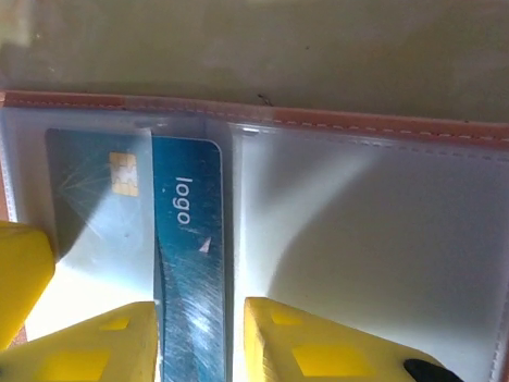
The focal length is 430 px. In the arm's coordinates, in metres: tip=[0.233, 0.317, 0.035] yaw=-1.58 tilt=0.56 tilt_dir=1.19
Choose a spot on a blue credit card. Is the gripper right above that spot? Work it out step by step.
Blue credit card: at (187, 188)
Where the gripper would land: (225, 292)
Error right in the image ~ -0.009 m
Error up in the image ~ 0.026 m
Image right, in the arm's axes = (cos(yaw), sin(yaw)) = (cos(-1.58), sin(-1.58)) = (-0.009, -1.000)
Image up, in the arm's axes = (-sin(yaw), cos(yaw)) = (1.000, -0.009)
Move = error right * image right + error up * image up = -0.009 * (-0.009, -1.000) + 0.026 * (1.000, -0.009) = (0.026, 0.009) m
New position = tip + move = (0.233, 0.317) + (0.026, 0.009) = (0.259, 0.326) m
Length of the move = sqrt(0.026**2 + 0.009**2) = 0.028 m
Lined up (within 0.02 m)? 0.028 >= 0.02, so no
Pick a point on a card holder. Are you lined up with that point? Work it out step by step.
Card holder: at (388, 234)
Where the gripper would land: (225, 292)
Error right in the image ~ 0.035 m
Error up in the image ~ 0.021 m
Image right, in the arm's axes = (cos(yaw), sin(yaw)) = (cos(-1.58), sin(-1.58)) = (-0.009, -1.000)
Image up, in the arm's axes = (-sin(yaw), cos(yaw)) = (1.000, -0.009)
Move = error right * image right + error up * image up = 0.035 * (-0.009, -1.000) + 0.021 * (1.000, -0.009) = (0.021, -0.035) m
New position = tip + move = (0.233, 0.317) + (0.021, -0.035) = (0.254, 0.282) m
Length of the move = sqrt(0.021**2 + (-0.035)**2) = 0.041 m
Lined up (within 0.02 m)? 0.041 >= 0.02, so no
